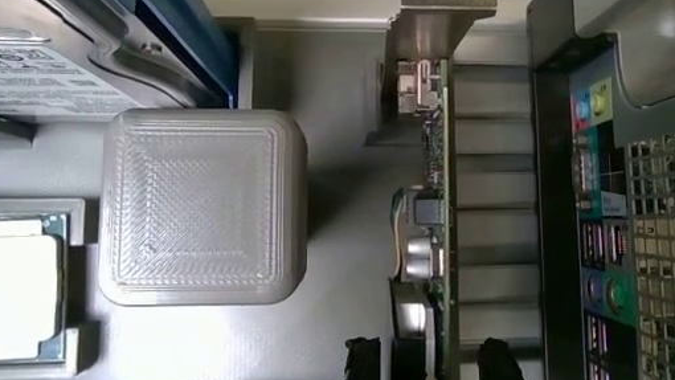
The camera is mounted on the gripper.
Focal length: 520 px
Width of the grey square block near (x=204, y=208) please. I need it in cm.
~2.9 centimetres.

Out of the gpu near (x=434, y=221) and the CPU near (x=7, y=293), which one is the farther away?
The CPU.

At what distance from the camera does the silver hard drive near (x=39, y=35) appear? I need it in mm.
~108 millimetres.

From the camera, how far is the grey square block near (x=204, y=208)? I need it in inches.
~2.9 inches.

